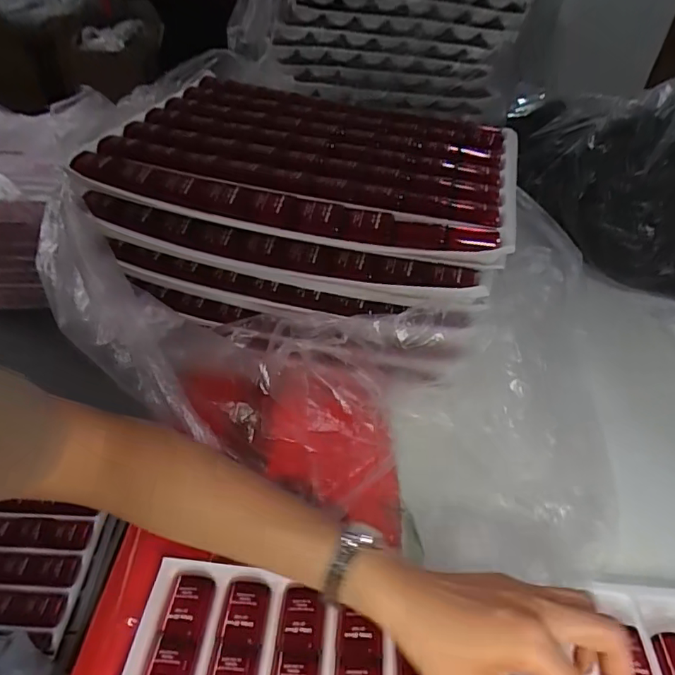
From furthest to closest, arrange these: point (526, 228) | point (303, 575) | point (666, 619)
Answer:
point (526, 228) > point (666, 619) > point (303, 575)

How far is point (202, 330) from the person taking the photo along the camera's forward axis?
433 mm

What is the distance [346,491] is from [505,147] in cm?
39.0

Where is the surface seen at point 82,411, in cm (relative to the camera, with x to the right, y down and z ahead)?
(-16.2, 4.7, 32.4)

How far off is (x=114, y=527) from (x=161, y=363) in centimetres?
34.8

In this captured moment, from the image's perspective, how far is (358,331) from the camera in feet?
1.363

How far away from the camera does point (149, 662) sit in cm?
33.3

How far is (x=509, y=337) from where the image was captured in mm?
416

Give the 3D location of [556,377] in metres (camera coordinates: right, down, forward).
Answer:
(0.196, 0.036, 0.456)

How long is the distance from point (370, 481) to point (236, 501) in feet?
0.533

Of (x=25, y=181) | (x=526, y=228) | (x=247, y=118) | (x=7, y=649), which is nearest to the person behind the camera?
(x=7, y=649)

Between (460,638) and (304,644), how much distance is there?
119mm

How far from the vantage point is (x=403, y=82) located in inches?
26.92

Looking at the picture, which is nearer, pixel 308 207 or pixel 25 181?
pixel 308 207

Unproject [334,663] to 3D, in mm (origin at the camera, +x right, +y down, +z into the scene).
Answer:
(-2, 214, 336)

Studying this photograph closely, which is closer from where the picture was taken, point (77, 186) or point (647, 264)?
point (77, 186)

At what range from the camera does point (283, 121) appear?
1.755ft

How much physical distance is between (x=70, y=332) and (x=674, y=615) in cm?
55.8

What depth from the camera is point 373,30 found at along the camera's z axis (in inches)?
24.89

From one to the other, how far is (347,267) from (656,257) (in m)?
0.446

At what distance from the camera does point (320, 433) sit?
44.0cm

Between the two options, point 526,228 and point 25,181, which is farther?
point 25,181

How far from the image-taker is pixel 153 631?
35.3cm
